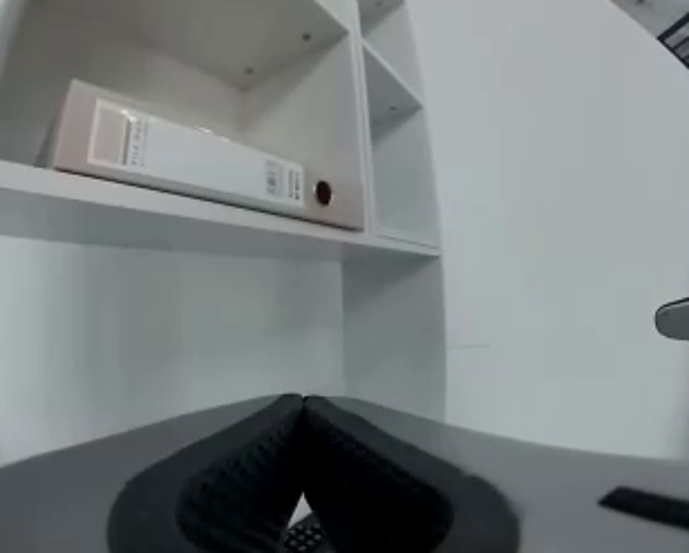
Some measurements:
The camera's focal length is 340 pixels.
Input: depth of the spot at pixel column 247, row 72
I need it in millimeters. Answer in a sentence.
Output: The spot at pixel column 247, row 72 has a depth from the camera of 496 millimeters.
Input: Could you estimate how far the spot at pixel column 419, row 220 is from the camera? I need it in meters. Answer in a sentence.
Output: Relative to the camera, the spot at pixel column 419, row 220 sits at a depth of 0.682 meters.
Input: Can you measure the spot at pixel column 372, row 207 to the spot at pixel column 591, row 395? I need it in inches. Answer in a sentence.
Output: The spot at pixel column 372, row 207 and the spot at pixel column 591, row 395 are 41.5 inches apart.
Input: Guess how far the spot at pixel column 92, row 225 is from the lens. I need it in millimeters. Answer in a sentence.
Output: The camera is separated from the spot at pixel column 92, row 225 by 229 millimeters.
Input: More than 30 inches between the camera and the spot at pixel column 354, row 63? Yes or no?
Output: No
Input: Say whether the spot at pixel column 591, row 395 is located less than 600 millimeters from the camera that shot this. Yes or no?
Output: No
